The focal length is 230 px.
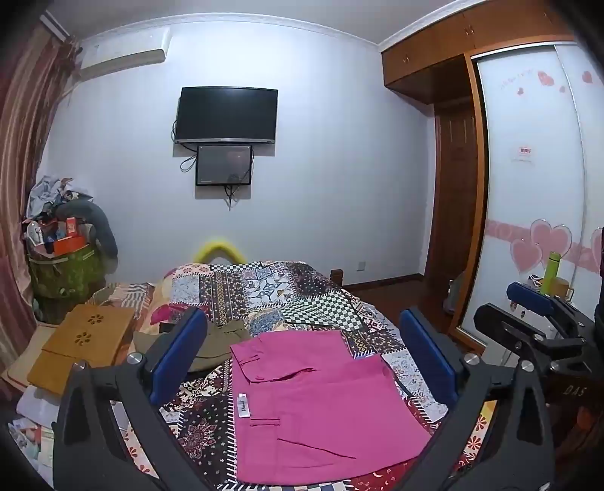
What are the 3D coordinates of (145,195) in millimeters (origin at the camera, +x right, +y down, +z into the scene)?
(-1143, -345, 1380)

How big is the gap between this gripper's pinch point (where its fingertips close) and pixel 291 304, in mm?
697

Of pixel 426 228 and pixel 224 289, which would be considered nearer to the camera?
pixel 224 289

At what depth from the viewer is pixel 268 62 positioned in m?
1.42

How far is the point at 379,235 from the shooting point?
213.4 centimetres

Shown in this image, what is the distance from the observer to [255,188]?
1652mm

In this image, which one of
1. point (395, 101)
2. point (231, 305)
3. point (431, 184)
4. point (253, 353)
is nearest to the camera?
point (253, 353)

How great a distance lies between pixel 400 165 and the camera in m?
2.04

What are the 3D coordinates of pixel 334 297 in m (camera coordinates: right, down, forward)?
(0.115, 0.200, 0.839)

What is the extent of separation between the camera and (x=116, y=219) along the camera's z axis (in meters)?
1.32

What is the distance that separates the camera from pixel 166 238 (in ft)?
4.93

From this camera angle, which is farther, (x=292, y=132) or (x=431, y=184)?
(x=431, y=184)

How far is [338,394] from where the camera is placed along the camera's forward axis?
14.08 inches

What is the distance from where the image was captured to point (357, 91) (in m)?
1.72

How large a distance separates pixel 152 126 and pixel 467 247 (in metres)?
2.84

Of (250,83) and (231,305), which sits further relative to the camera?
(250,83)

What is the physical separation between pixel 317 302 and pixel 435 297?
174.9cm

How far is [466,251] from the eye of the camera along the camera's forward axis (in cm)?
180.2

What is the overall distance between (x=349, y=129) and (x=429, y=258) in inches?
62.52

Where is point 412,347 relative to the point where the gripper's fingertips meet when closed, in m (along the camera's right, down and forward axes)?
(0.053, 0.015, -0.036)

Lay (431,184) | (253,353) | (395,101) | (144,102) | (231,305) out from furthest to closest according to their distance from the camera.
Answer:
(431,184), (395,101), (144,102), (231,305), (253,353)

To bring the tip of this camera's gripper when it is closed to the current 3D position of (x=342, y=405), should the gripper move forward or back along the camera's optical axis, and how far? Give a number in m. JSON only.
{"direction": "forward", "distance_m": 0.200}

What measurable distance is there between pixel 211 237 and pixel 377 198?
1.47m

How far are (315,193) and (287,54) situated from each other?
123.9 cm

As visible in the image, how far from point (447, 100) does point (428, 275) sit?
193.0 centimetres

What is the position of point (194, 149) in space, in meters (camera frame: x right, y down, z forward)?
(-0.774, -0.668, 1.434)

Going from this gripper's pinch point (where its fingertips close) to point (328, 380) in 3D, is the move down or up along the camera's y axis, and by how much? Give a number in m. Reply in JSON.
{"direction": "down", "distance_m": 0.231}
